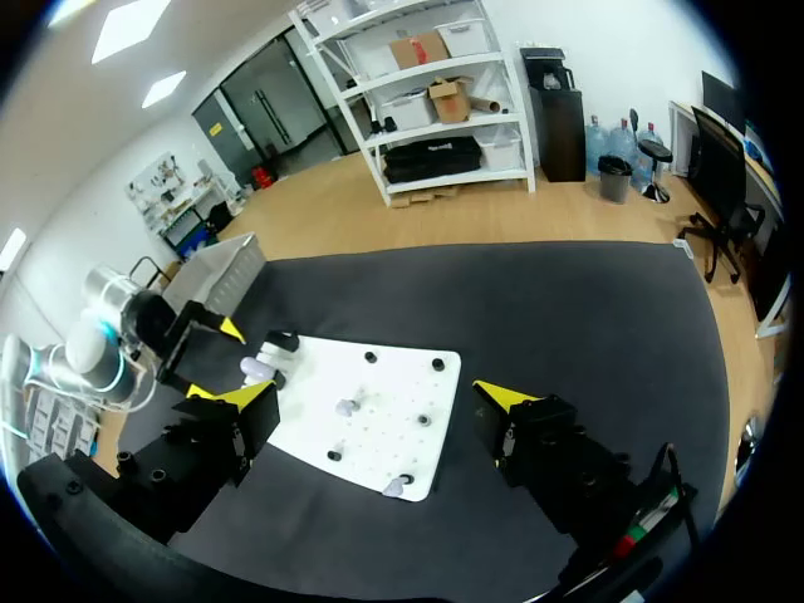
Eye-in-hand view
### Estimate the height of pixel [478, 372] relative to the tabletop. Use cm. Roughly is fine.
It's 0 centimeters up.

